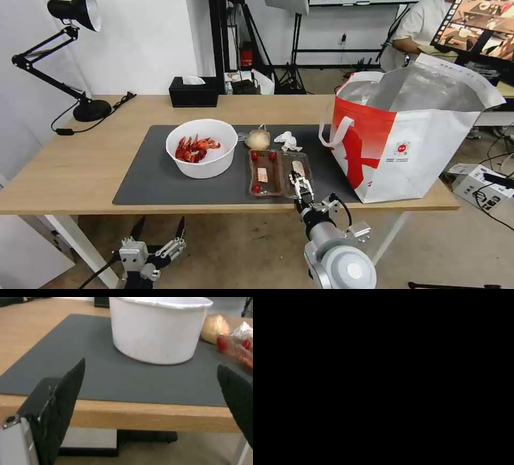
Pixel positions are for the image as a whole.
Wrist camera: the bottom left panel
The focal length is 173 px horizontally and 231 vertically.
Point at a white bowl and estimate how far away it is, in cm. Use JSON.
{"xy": [157, 323], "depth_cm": 30.2}
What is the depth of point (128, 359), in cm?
35.2
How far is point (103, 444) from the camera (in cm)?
114.6
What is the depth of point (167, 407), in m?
0.254
